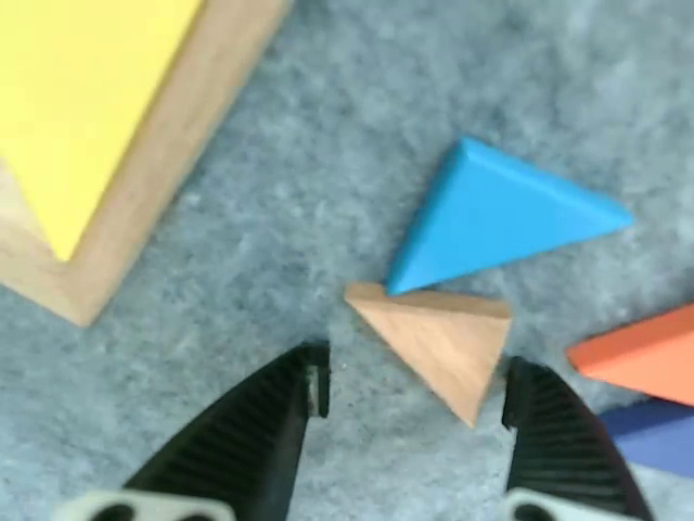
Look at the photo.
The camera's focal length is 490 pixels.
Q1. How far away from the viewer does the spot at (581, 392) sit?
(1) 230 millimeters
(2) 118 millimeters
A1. 2

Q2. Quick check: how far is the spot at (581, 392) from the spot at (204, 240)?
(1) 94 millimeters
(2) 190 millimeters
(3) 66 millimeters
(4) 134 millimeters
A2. 1

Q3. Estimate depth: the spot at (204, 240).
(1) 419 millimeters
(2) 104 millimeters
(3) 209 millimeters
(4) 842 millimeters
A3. 2

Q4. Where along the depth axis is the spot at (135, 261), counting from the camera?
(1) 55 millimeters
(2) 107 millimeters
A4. 2

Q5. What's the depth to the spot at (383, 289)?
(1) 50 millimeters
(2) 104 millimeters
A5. 2

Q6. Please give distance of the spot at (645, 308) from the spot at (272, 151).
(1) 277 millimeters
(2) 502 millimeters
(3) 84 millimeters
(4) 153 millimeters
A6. 3

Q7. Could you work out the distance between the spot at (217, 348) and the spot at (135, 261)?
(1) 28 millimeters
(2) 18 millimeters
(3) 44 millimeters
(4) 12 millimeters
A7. 1

